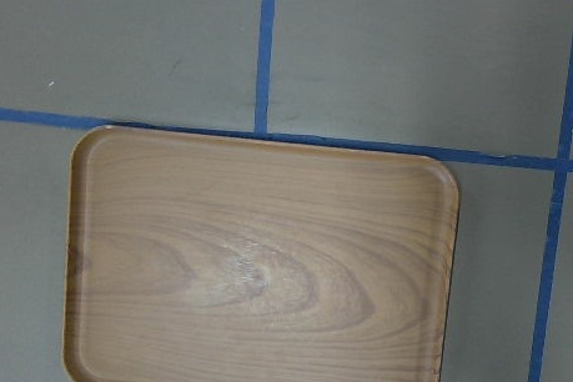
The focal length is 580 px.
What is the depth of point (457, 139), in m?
0.47
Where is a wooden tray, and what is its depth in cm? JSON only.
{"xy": [267, 275], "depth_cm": 47.8}
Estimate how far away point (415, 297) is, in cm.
47.8
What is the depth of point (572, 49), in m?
0.46
